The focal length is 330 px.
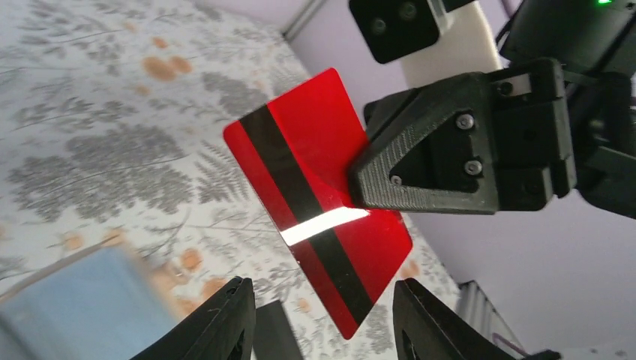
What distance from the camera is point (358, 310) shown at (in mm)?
117

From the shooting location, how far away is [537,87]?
0.145m

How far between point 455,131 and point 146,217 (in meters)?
0.268

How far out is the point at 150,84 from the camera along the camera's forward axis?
381 mm

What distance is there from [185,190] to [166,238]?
0.061 metres

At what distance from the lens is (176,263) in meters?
0.289

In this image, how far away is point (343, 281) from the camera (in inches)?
4.49

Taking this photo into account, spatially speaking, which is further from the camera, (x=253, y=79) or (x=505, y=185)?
(x=253, y=79)

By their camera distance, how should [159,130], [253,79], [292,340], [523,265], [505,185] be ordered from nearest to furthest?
[505,185] → [292,340] → [159,130] → [253,79] → [523,265]

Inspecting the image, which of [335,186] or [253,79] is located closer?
[335,186]

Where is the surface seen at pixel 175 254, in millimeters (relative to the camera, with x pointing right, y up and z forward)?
(-130, -69, 293)

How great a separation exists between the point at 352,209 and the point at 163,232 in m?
0.237

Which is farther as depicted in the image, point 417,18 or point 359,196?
point 417,18

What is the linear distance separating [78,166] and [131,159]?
4.6 cm

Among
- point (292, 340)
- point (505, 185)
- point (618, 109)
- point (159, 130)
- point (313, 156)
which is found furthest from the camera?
point (159, 130)

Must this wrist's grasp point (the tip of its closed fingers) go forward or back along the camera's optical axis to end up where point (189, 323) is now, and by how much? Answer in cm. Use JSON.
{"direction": "back", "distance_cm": 2.8}

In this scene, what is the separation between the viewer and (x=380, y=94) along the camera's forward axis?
72.6 centimetres

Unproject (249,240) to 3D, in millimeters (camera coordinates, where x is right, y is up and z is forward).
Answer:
(-78, -68, 360)

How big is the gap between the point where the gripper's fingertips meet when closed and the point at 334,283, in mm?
16

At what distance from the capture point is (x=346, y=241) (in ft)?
0.381

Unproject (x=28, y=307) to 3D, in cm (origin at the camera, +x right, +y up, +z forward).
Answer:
(-18.5, -8.2, 20.5)

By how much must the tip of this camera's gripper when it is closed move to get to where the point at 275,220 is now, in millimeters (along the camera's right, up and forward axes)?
(-15, 22, 6)

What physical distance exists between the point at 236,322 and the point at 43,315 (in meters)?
0.208

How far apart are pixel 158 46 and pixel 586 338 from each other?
923mm

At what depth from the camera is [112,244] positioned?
10.21 inches

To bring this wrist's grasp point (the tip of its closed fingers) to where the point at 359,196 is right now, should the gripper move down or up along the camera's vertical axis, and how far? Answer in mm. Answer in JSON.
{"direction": "up", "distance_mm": 28}

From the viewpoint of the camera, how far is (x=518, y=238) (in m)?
0.659
